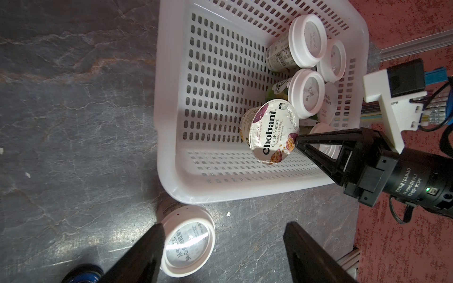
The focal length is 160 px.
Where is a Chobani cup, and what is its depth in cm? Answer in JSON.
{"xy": [269, 122], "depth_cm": 23.9}
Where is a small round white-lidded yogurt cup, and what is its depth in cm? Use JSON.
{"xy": [299, 48], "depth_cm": 23.2}
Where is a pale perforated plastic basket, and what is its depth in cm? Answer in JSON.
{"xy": [214, 79], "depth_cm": 25.0}
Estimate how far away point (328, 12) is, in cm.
25.0
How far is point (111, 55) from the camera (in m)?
0.187
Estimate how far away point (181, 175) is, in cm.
14.3
